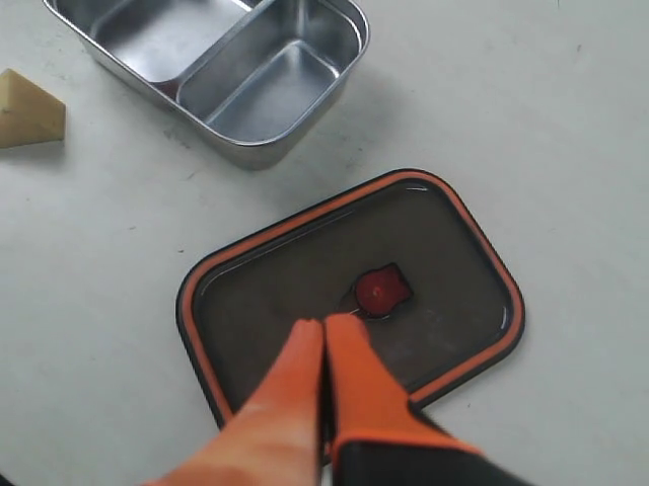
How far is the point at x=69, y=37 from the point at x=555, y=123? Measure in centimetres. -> Somewhere around 40.4 centimetres.
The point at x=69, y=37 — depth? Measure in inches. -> 16.0 inches, roughly.
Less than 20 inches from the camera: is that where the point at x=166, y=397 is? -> yes
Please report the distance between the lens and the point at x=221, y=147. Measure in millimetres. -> Roughly 357 millimetres from the viewpoint.
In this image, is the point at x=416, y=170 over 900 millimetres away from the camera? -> no
